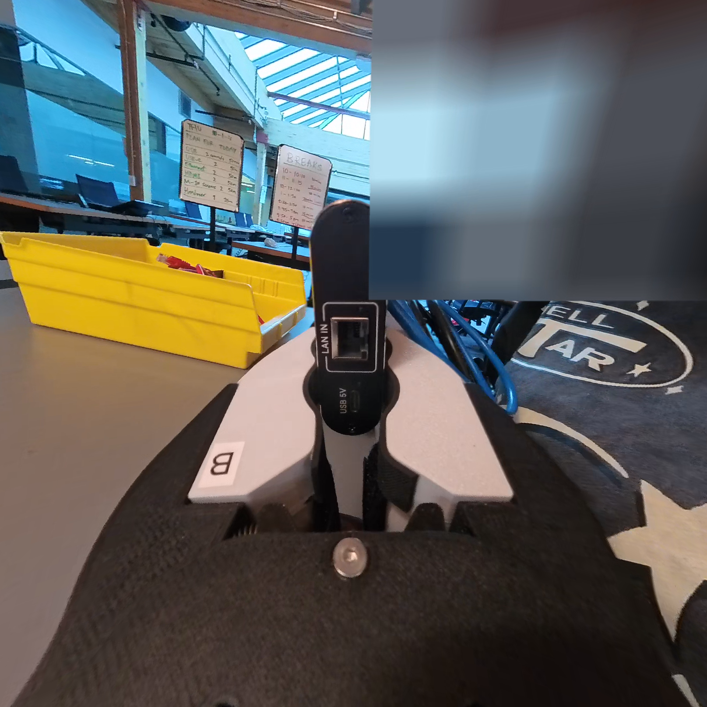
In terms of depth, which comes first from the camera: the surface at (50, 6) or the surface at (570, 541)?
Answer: The surface at (570, 541).
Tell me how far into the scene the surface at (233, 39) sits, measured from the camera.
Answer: 492 centimeters.
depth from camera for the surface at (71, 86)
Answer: 399 centimeters.
